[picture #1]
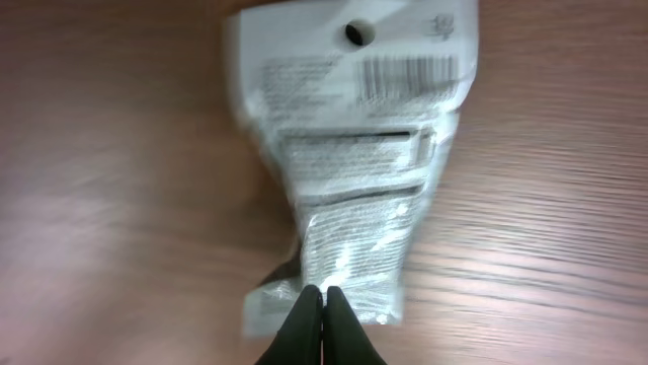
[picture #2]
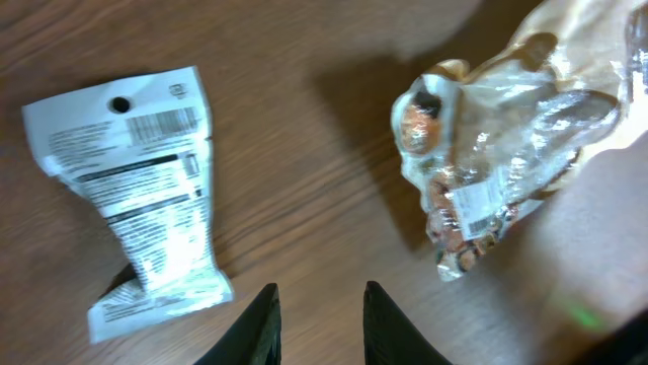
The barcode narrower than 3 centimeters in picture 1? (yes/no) yes
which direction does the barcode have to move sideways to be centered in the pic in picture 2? right
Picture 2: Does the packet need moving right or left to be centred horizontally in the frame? right
